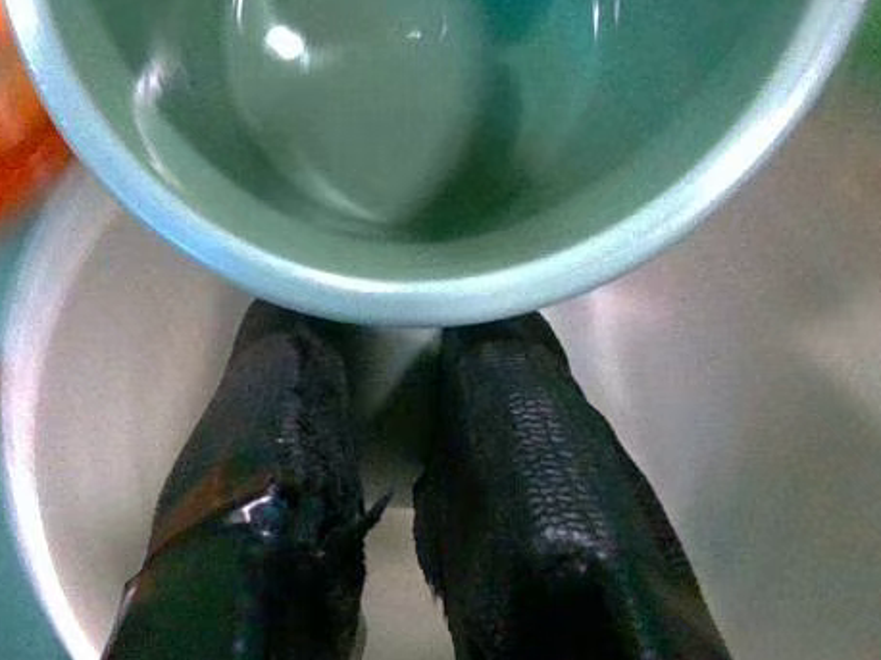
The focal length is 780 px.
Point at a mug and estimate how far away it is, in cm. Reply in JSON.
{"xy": [439, 49], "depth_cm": 11.6}
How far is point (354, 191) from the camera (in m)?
0.117
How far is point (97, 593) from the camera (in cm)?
11.7
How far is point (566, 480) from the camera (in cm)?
6.0
